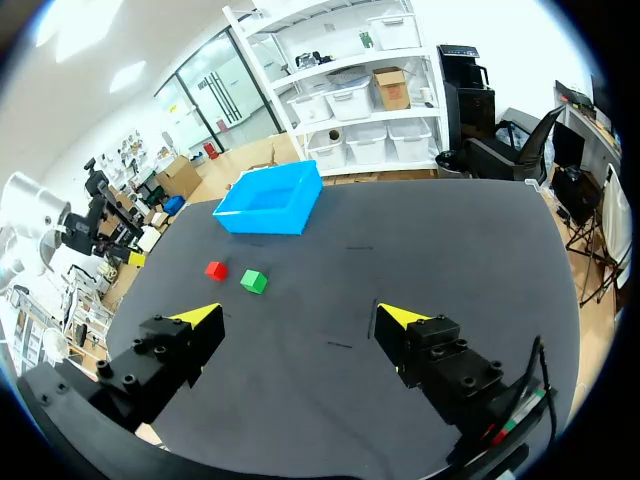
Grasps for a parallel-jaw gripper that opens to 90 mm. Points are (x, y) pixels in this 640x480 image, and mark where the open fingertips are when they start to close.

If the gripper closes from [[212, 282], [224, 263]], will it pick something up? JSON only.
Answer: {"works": true}

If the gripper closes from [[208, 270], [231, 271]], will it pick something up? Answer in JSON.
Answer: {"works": true}

